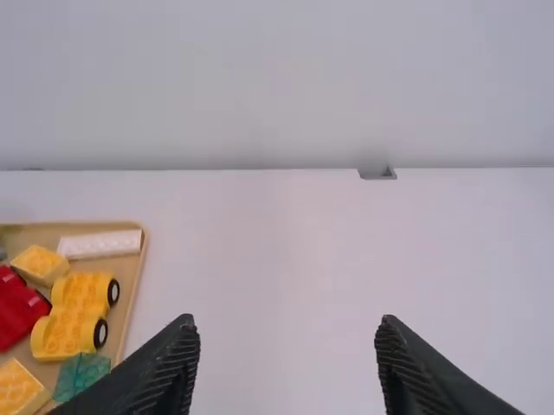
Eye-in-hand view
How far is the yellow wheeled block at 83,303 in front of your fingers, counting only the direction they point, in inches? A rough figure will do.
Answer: About 8 in.
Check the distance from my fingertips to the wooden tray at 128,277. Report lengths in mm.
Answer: About 361 mm.
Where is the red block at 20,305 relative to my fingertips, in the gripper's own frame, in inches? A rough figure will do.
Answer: Left: 11 in, down: 6 in, forward: 8 in.
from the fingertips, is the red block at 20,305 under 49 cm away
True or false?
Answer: True.
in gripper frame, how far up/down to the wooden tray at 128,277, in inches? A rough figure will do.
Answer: Down: 7 in.
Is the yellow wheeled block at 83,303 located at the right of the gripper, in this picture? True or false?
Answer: False.
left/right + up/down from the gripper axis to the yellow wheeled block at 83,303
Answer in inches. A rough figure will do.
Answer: Left: 8 in, down: 7 in.
